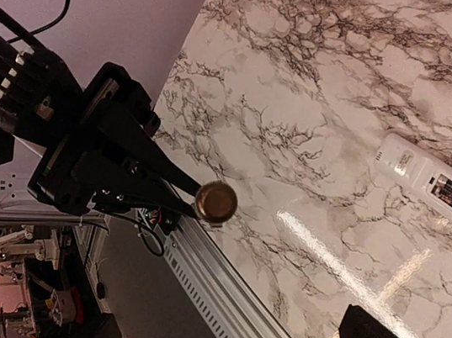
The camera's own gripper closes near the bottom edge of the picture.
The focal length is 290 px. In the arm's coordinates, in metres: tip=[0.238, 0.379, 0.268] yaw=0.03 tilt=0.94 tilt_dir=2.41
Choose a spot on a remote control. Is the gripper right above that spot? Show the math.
Remote control: at (434, 183)
Spot straight below the gripper: (394, 250)
Gap right in the picture: about 0.051 m
Gap up in the picture: about 0.066 m
Picture right, in the arm's axes = (cos(yaw), sin(yaw)) = (cos(0.03), sin(0.03)) = (1.000, 0.030)
Picture up, in the arm's axes = (-sin(yaw), cos(yaw)) = (-0.030, 1.000)
Move = gap right * picture right + gap up * picture up = 0.051 * (1.000, 0.030) + 0.066 * (-0.030, 1.000) = (0.049, 0.068) m
Goal = tip + move = (0.238, 0.379) + (0.049, 0.068) = (0.287, 0.447) m
Distance to move = sqrt(0.049^2 + 0.068^2) = 0.084 m
Lined up (within 0.02 m)? 0.084 >= 0.02, so no
